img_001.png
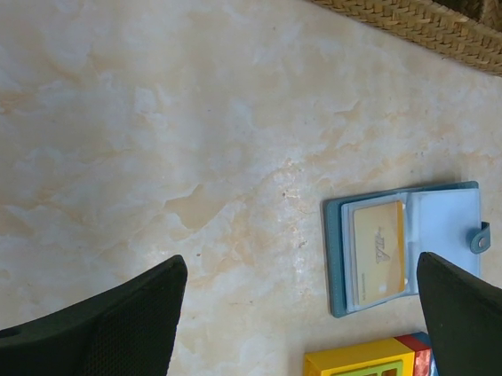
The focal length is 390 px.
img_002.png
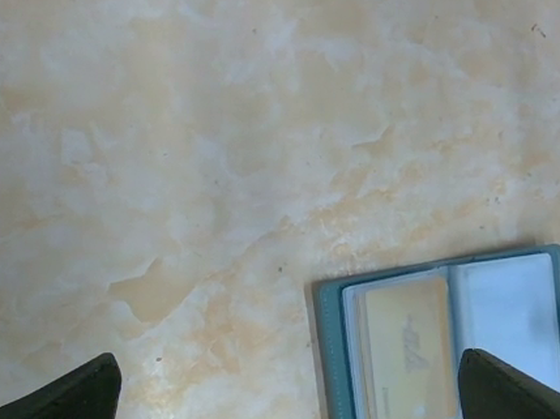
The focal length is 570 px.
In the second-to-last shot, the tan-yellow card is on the right.
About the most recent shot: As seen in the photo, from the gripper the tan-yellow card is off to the right.
